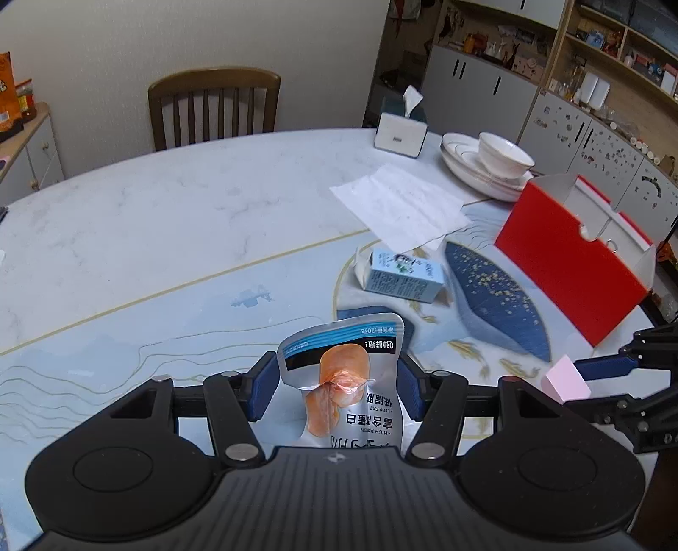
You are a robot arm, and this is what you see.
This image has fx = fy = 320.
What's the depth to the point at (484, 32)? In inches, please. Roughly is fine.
about 71 inches
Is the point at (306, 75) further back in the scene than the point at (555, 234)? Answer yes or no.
yes
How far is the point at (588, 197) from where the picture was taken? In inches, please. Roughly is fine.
about 18 inches
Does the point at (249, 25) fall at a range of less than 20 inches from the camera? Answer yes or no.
no
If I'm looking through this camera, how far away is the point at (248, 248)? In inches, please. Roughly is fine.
about 13 inches
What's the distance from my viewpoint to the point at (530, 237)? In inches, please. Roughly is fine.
about 14 inches
